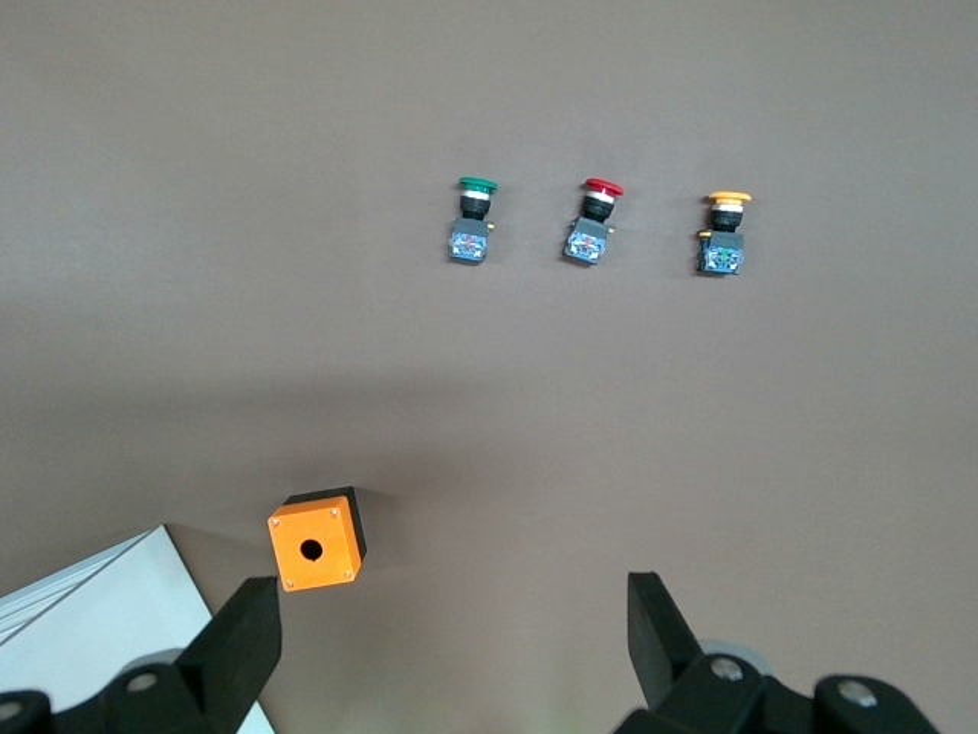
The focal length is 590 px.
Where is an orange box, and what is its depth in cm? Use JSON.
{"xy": [317, 531], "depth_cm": 57.0}
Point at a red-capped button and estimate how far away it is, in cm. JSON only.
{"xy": [605, 187], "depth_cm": 55.9}
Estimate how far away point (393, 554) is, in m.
0.641
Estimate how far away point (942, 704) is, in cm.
66.6
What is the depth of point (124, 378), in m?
0.612
